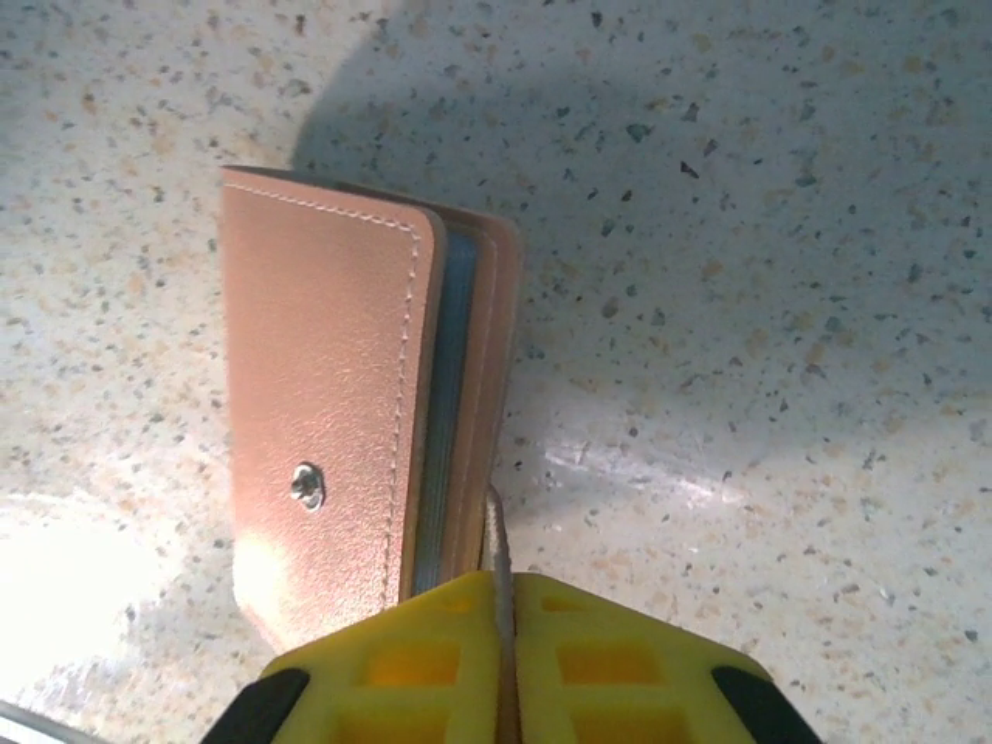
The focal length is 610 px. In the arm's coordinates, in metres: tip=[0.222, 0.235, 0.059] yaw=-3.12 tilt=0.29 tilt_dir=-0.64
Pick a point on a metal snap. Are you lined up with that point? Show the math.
Metal snap: pixel (307, 485)
Where the gripper would land: (555, 469)
Gap right in the image ≈ -0.039 m
Gap up in the image ≈ 0.011 m, after correcting for the viewing angle (in raw pixels, the point is below the landing spot)
Image right, in the arm's axes = (cos(yaw), sin(yaw)) = (cos(-3.12), sin(-3.12)) = (-1.000, -0.022)
Image up, in the arm's axes = (-sin(yaw), cos(yaw)) = (0.022, -1.000)
Move = gap right × image right + gap up × image up = -0.039 × (-1.000, -0.022) + 0.011 × (0.022, -1.000) = (0.039, -0.010) m
Target = tip + move = (0.222, 0.235) + (0.039, -0.010) = (0.261, 0.225) m
Distance to move = √(0.039² + (-0.010)²) = 0.040 m
Lined up (within 0.02 m)? 0.040 ≥ 0.02, so no
